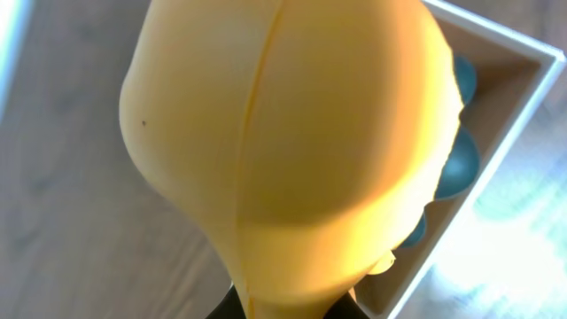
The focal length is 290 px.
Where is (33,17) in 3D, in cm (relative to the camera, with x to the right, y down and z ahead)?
(-30.0, -17.0, 33.9)

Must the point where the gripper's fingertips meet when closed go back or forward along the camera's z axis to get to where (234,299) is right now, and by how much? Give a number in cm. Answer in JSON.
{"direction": "back", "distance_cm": 3.4}

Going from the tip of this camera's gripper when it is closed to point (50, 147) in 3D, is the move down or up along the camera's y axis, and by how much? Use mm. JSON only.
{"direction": "up", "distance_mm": 49}

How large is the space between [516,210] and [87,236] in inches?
17.64

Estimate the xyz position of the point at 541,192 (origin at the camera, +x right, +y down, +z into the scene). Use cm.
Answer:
(21.4, 2.7, 23.8)

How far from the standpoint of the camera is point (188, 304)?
1.038ft

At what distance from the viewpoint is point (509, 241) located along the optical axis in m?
0.245

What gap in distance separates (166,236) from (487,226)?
317mm

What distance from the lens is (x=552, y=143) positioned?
23.5cm

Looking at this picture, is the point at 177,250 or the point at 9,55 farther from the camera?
the point at 9,55

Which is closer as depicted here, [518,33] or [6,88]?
[518,33]

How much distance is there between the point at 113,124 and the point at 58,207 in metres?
0.130

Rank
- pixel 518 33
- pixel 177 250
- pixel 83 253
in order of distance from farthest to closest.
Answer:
1. pixel 83 253
2. pixel 177 250
3. pixel 518 33

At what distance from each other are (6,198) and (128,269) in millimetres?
194

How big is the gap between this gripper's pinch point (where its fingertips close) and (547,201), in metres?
0.261

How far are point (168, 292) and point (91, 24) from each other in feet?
1.038

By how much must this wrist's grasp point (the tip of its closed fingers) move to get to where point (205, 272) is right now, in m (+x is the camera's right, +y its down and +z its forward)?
(-0.085, 0.088, 0.215)

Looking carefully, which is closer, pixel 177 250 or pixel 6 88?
pixel 177 250

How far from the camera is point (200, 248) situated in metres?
0.310

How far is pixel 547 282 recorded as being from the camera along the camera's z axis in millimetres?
241

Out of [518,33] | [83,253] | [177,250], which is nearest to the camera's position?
[518,33]

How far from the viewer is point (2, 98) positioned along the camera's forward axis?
1.166 feet

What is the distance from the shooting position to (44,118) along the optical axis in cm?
34.4

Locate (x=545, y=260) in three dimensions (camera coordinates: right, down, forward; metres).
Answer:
(0.219, 0.084, 0.241)

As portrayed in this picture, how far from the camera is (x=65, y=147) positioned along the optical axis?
0.340m

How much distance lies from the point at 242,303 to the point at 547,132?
29.1 centimetres

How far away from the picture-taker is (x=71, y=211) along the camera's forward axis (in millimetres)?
344
